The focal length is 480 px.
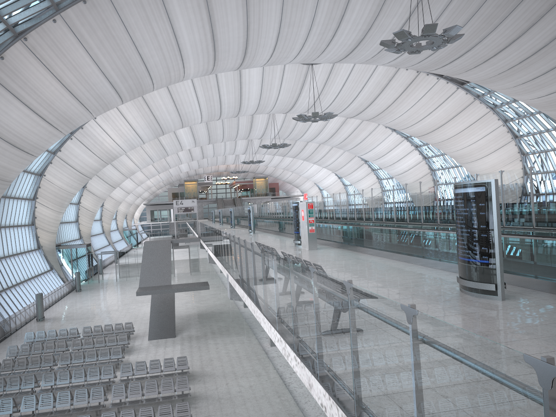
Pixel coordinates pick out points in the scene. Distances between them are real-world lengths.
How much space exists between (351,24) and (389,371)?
2896cm

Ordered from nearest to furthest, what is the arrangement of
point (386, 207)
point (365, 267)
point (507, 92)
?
point (365, 267) < point (386, 207) < point (507, 92)

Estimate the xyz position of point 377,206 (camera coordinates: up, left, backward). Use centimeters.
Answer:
(9, -380, -1847)

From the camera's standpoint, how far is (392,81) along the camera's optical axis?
45.9 meters

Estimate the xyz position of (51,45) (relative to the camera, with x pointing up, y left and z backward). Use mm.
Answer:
(7867, 10904, -23216)

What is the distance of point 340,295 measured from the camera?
12.2 ft

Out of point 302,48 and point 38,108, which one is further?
point 302,48

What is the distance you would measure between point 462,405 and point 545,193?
362 inches

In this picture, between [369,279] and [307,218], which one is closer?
[369,279]

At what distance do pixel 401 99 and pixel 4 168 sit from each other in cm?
3590

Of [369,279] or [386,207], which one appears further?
[386,207]

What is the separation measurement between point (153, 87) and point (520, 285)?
27099 millimetres

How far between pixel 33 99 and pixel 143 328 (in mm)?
14071

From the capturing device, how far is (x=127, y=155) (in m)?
60.4

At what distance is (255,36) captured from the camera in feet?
92.4

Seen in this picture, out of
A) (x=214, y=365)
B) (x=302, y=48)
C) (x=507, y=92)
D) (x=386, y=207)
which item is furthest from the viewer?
(x=507, y=92)

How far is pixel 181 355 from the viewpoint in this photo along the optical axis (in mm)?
22491

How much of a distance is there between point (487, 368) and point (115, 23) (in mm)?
25583

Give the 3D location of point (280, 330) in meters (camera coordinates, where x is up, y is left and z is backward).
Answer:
(-1.57, -0.03, -6.17)

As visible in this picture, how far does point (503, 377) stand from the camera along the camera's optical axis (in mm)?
1836

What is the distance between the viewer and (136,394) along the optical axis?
1652cm

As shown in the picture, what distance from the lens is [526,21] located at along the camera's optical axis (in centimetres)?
2944

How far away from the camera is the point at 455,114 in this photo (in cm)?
4909
